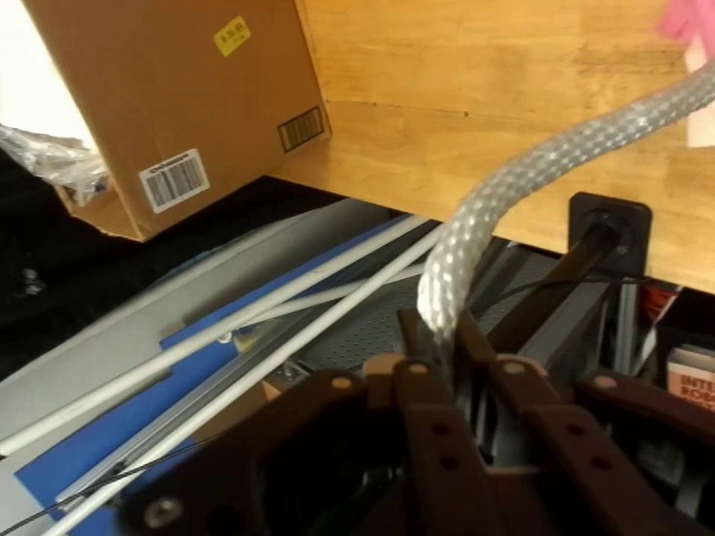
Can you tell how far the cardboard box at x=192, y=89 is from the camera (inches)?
24.0
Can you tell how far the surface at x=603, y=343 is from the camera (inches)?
63.3
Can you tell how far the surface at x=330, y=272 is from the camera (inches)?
46.7
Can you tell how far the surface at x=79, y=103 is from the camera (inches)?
20.7
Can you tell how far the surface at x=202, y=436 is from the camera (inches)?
53.4
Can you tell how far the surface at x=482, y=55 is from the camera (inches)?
21.7
